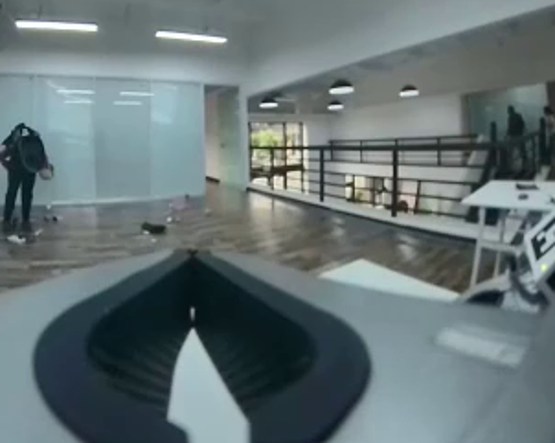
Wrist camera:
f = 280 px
(1) How far does pixel [57, 83] lie from the point of view of this shot? Tell me briefly.
Solution: Roughly 310 cm from the viewpoint.
(2) Estimate depth: pixel [181, 63]. Tell me briefly.
Solution: I'd say 426 cm.
(3) is pixel [208, 125] more distant from the lens than pixel [188, 48]
(yes/no)
Solution: yes
(4) Pixel [78, 103] or pixel [271, 252]: which one is nearer the camera? Tell me briefly.
Solution: Pixel [271, 252] is nearer the lens.
(5) How far into the scene is pixel [372, 54], counting from the camera? Tell me briefly.
Solution: 312 cm from the camera.
(6) What is the distance between pixel [271, 252] and pixel [181, 63], measured point to point? Tell me briefly.
Solution: ~377 cm
